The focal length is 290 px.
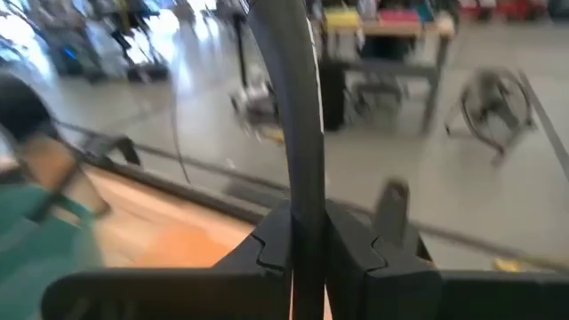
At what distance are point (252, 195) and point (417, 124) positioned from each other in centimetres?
169.3

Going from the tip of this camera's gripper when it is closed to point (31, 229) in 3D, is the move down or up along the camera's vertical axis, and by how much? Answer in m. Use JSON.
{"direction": "down", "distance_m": 0.070}

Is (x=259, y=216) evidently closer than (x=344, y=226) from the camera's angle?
No

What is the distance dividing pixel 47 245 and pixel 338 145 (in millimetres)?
2147

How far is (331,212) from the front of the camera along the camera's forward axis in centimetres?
9.2

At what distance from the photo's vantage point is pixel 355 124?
2.658m

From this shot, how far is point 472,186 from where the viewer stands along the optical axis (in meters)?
1.863

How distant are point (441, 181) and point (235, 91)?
2510mm

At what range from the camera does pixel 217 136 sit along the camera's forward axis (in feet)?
8.529

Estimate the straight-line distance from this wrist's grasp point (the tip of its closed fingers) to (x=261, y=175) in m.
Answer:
1.960

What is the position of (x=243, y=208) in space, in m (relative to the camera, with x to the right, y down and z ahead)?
(-0.066, 0.079, 0.488)

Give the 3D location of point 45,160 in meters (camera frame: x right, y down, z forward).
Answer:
(-0.346, -0.002, 0.417)

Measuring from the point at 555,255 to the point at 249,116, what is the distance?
242.5 centimetres

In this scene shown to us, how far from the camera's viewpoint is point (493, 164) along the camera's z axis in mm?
2054

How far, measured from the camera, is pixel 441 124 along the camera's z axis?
102.07 inches

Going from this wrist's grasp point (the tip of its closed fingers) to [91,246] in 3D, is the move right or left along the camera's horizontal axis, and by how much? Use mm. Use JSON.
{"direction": "left", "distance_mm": 250}

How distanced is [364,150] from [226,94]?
6.302ft

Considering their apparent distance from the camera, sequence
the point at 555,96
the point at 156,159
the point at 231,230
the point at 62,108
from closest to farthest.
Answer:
the point at 231,230
the point at 156,159
the point at 555,96
the point at 62,108

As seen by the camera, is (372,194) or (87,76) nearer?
(372,194)

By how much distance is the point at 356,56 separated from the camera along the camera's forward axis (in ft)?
7.899

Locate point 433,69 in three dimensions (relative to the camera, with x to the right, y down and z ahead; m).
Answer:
(1.143, -0.695, 2.165)

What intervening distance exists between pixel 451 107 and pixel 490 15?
2623 millimetres

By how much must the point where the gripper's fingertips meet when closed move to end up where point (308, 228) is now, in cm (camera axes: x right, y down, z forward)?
(-0.3, 0.1, -2.5)

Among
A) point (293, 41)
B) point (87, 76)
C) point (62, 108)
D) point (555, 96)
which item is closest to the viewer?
point (293, 41)

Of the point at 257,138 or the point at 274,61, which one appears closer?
the point at 274,61

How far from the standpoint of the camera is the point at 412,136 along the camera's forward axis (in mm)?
2436

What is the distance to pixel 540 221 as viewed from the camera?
1582mm
